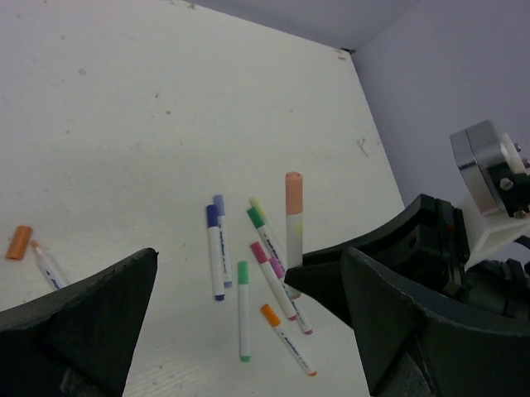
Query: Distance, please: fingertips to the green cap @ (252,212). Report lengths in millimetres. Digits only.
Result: 321
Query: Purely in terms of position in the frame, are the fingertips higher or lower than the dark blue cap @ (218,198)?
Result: Lower
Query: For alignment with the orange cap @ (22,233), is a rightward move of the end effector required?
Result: No
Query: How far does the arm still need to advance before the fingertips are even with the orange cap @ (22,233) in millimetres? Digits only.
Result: 94
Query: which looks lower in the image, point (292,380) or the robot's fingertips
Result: Point (292,380)
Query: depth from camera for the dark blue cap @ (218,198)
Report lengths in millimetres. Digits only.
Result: 439
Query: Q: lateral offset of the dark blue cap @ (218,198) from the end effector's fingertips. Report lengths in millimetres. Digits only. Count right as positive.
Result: -61
